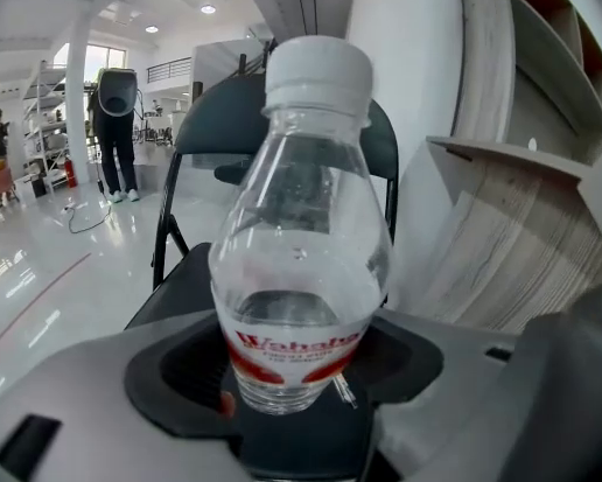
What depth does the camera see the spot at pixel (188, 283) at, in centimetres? 28.1 cm
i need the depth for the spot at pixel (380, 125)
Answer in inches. 10.6 in
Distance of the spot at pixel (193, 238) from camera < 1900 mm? yes
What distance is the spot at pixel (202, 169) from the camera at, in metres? 1.393 m
